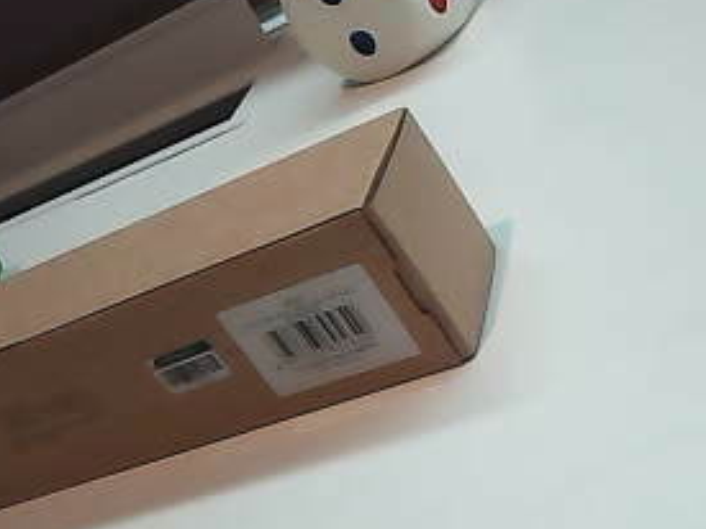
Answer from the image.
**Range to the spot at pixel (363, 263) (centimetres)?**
36.7 centimetres.

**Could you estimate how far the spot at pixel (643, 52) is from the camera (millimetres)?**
488 millimetres.

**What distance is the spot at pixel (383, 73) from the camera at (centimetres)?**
63.9 centimetres.

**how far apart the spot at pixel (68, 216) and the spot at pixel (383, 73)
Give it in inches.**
9.9 inches.

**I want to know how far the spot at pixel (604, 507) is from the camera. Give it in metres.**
0.293 metres.

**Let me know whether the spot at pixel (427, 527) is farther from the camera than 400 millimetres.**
Nope.

